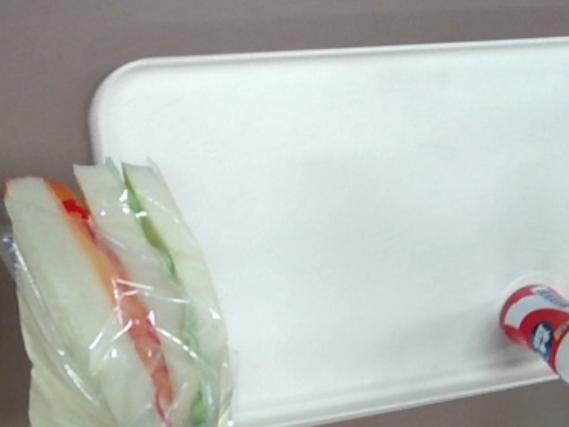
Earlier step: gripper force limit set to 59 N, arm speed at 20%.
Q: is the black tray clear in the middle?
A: Middle's clear, but the tray is white.
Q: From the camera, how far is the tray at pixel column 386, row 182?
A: Roughly 0.420 m.
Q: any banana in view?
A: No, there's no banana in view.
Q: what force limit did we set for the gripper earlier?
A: 59 N
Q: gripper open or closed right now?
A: Can't tell, no fingers visible.
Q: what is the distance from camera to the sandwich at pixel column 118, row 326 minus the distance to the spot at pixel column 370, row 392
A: Roughly -0.325 m.
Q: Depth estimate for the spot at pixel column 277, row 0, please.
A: Roughly 0.371 m.
